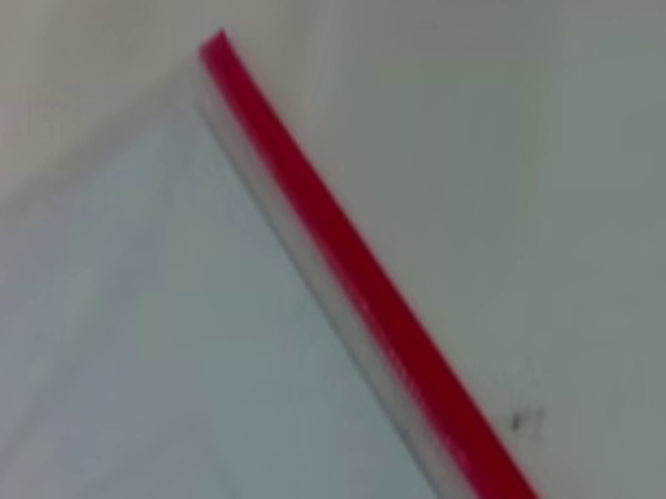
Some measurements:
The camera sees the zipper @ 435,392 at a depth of 31 cm.
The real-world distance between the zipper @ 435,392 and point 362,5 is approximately 14 cm.
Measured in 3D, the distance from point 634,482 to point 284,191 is 14 cm.
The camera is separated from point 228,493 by 32 cm.
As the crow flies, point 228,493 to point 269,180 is 9 cm.
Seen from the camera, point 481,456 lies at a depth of 29 cm.
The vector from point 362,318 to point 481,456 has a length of 6 cm.
